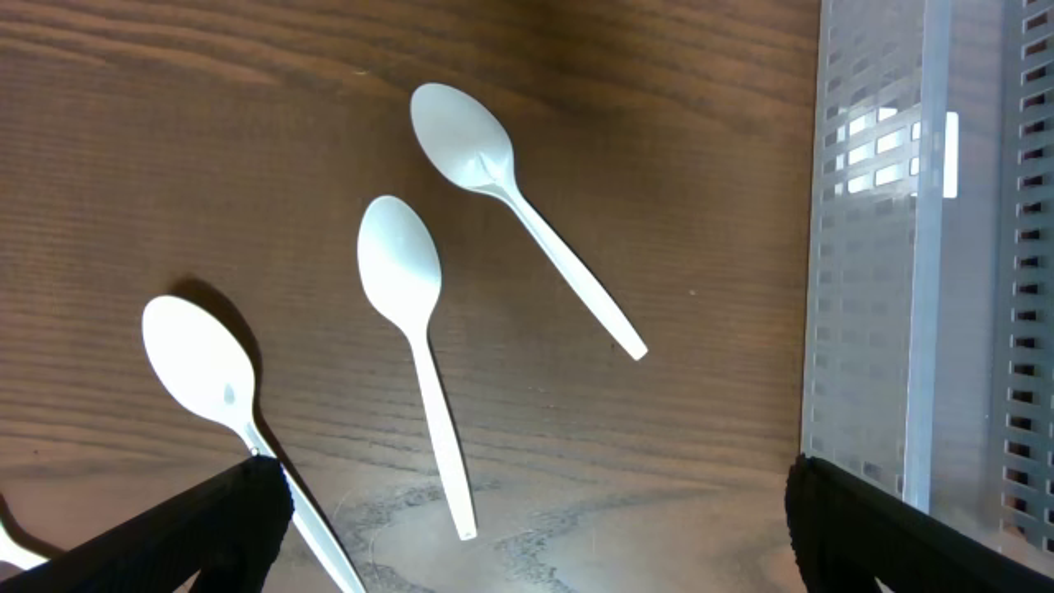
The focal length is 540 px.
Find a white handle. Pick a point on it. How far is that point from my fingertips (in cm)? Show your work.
Where the fingertips would meet: at (525, 486), depth ≈ 9.5 cm
White handle: at (437, 412), depth ≈ 25.7 cm
Forward = object depth − fingertip depth = 25.7 − 9.5 = 16.2 cm
Right of the fingertips ≈ -4.4 cm
Down from the fingertips ≈ 2.2 cm
Distance = √(forward² + right² + down²) = √(16.2² + (-4.4)² + 2.2²) = 16.9 cm
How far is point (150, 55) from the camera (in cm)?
24.5
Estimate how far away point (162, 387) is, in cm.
24.6
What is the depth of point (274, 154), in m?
0.250
